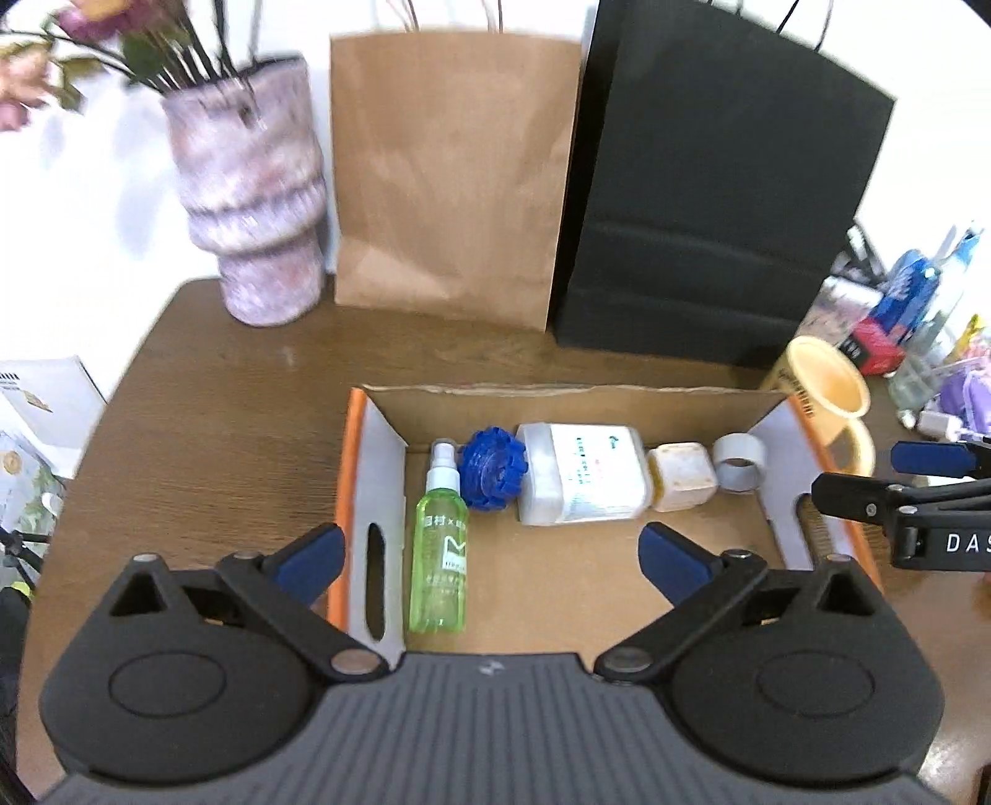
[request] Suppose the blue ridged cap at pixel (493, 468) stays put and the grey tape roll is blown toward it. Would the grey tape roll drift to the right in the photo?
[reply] no
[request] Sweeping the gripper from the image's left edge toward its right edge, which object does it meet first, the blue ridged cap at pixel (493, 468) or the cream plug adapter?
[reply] the blue ridged cap
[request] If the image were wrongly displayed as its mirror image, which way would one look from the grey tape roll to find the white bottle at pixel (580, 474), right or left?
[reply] right
